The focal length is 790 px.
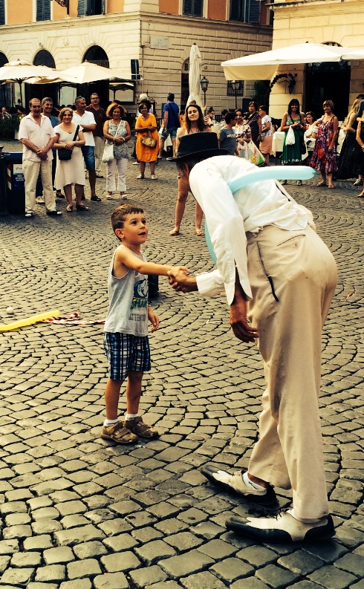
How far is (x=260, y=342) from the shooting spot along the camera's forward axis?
3354mm

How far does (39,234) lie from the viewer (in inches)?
441

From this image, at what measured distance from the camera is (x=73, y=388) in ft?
17.2

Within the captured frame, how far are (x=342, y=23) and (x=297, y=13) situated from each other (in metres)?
1.82

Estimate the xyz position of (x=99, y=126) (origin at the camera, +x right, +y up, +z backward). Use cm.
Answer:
(-163, 333, -1560)

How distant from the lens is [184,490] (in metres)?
3.83

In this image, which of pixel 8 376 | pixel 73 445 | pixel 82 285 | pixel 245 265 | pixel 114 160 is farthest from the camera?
pixel 114 160

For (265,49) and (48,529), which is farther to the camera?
(265,49)

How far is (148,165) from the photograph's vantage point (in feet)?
70.9

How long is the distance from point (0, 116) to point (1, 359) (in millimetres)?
28812

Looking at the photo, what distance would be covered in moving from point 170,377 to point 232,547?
2.21 meters

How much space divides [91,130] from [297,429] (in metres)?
11.0

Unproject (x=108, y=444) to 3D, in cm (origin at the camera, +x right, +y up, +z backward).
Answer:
(-41, -83, -437)

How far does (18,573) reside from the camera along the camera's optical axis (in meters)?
3.13

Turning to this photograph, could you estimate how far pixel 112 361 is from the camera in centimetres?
432

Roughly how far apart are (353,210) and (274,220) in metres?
10.3

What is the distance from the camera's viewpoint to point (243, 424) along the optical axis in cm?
461

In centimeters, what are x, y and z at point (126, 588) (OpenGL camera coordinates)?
(-21, -113, -302)

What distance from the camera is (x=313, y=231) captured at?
3.34 meters

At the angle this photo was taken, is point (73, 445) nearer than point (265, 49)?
Yes

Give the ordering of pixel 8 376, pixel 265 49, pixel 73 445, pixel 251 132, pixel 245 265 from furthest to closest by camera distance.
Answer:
pixel 265 49 > pixel 251 132 > pixel 8 376 > pixel 73 445 > pixel 245 265

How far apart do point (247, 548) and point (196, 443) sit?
1.09 meters

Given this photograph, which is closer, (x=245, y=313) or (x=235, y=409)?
(x=245, y=313)
